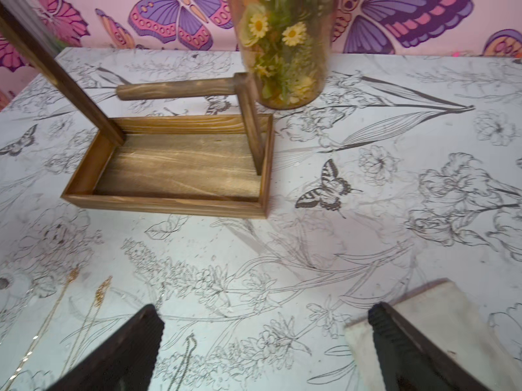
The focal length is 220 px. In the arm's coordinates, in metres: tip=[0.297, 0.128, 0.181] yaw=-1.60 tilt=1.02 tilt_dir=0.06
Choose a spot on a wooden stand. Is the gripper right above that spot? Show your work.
Wooden stand: pixel (166, 165)
Spot straight below the gripper: (288, 328)
Offset right in the image ≈ -0.190 m
Offset up in the image ≈ 0.219 m
Image right, in the arm's axes = (cos(yaw), sin(yaw)) = (cos(-1.60), sin(-1.60)) = (-0.029, -1.000)
Image up, in the arm's axes = (-sin(yaw), cos(yaw)) = (1.000, -0.029)
Move = offset right × image right + offset up × image up = -0.190 × (-0.029, -1.000) + 0.219 × (1.000, -0.029) = (0.225, 0.184) m
Target = tip + move = (0.297, 0.128) + (0.225, 0.184) = (0.522, 0.312) m
Length of the move = √(0.225² + 0.184²) = 0.291 m
Lined up (within 0.02 m)? 0.291 ≥ 0.02, so no
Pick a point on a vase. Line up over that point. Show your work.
Vase: pixel (281, 29)
Spot straight below the gripper: (288, 328)
Offset right in the image ≈ 0.016 m (as if seen from straight overhead; perspective puts the point's pixel left of the landing spot)
Offset up in the image ≈ 0.305 m
Image right, in the arm's axes = (cos(yaw), sin(yaw)) = (cos(-1.60), sin(-1.60)) = (-0.029, -1.000)
Image up, in the arm's axes = (-sin(yaw), cos(yaw)) = (1.000, -0.029)
Move = offset right × image right + offset up × image up = 0.016 × (-0.029, -1.000) + 0.305 × (1.000, -0.029) = (0.305, -0.025) m
Target = tip + move = (0.297, 0.128) + (0.305, -0.025) = (0.602, 0.103) m
Length of the move = √(0.305² + (-0.025)²) = 0.306 m
Already lined up (within 0.02 m)? 0.306 ≥ 0.02, so no
